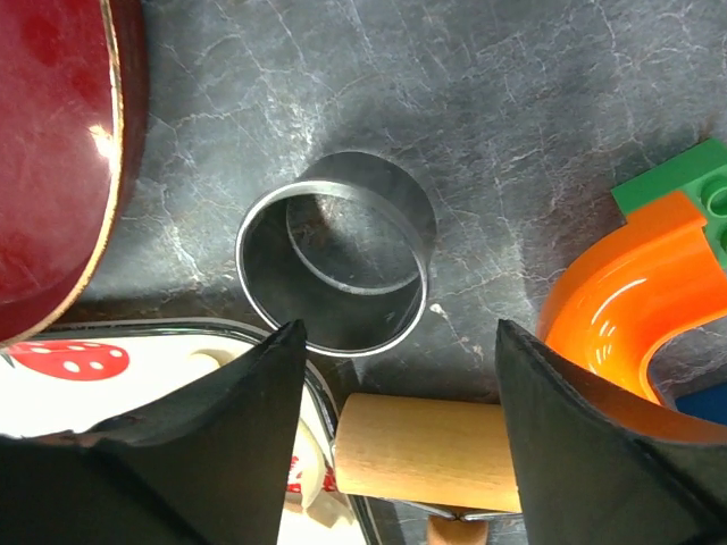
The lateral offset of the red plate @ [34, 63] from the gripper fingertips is 12.2 centimetres to the left.
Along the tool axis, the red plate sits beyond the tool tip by 7.5 centimetres.
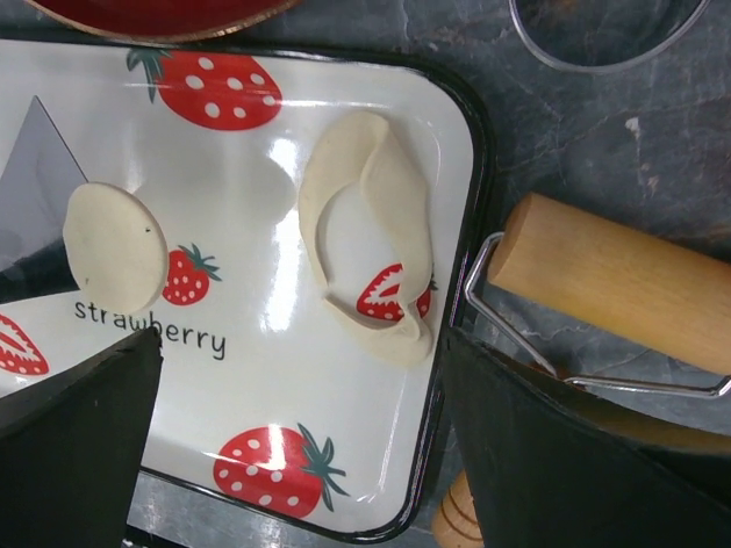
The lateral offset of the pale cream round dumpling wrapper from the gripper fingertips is 7.5 centimetres to the left.
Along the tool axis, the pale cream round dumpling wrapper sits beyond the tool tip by 5.9 centimetres.
